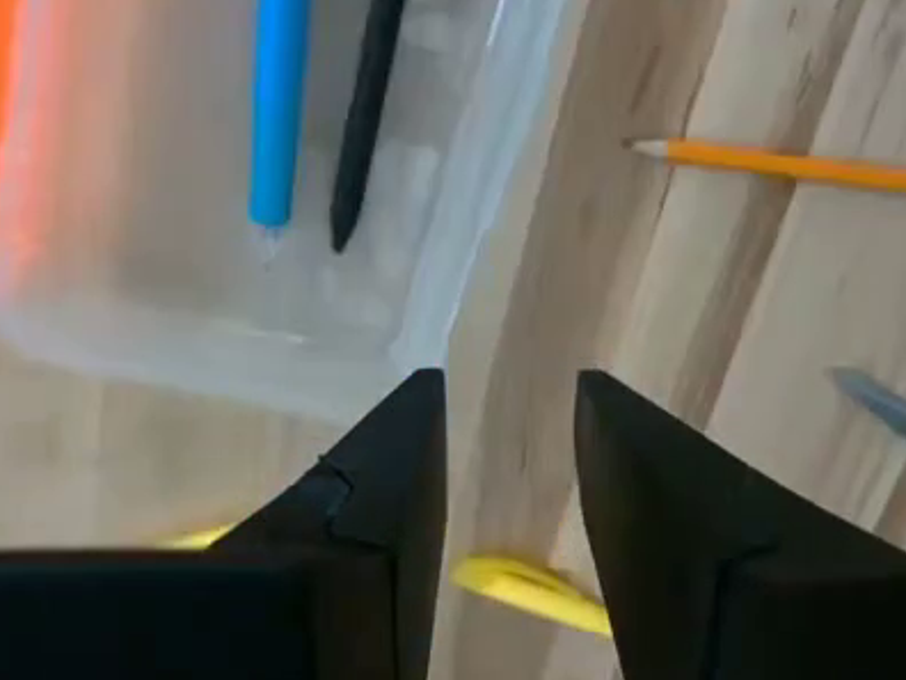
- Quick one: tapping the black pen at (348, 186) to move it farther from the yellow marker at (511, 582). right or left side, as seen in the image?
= right
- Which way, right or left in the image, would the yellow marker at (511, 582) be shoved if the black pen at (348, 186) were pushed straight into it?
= right
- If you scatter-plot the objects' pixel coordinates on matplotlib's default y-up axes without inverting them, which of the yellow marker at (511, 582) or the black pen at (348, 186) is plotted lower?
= the black pen
